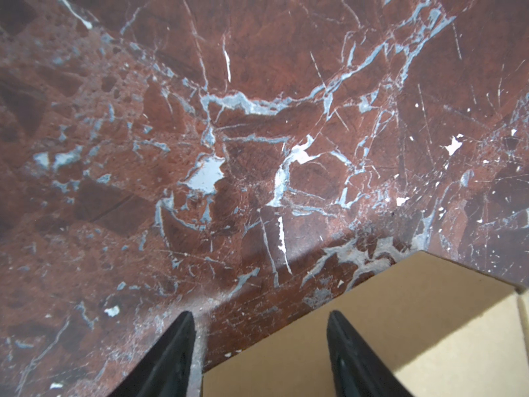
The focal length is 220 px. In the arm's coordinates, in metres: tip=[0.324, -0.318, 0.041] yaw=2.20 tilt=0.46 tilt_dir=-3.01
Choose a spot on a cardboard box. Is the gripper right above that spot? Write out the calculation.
Cardboard box: at (461, 346)
Going straight down, the gripper lands at: (248, 290)
Error right in the picture ≈ 0.083 m
Error up in the picture ≈ -0.010 m
Picture right, in the arm's axes = (cos(yaw), sin(yaw)) = (cos(2.20), sin(2.20)) = (-0.589, 0.808)
Picture up, in the arm's axes = (-sin(yaw), cos(yaw)) = (-0.808, -0.589)
Move = error right * picture right + error up * picture up = 0.083 * (-0.589, 0.808) + (-0.010) * (-0.808, -0.589) = (-0.041, 0.073) m
Goal = tip + move = (0.324, -0.318) + (-0.041, 0.073) = (0.283, -0.245) m
Length of the move = sqrt((-0.041)^2 + 0.073^2) = 0.084 m
Lined up (within 0.02 m)? 0.084 >= 0.02, so no
